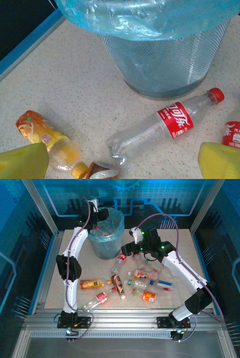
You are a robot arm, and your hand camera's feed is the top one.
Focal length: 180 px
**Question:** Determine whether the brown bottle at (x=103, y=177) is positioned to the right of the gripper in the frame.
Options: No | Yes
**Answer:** No

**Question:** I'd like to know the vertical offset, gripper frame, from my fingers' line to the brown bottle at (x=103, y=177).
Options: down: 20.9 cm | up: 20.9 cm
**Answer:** down: 20.9 cm

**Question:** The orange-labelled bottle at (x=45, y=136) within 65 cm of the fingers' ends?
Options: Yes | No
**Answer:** Yes

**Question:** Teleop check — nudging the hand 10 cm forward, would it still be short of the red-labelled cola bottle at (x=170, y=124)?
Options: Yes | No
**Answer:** Yes

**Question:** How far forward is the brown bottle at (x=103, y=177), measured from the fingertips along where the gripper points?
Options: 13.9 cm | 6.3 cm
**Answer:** 13.9 cm

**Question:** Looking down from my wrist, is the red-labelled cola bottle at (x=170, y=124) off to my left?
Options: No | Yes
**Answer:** No

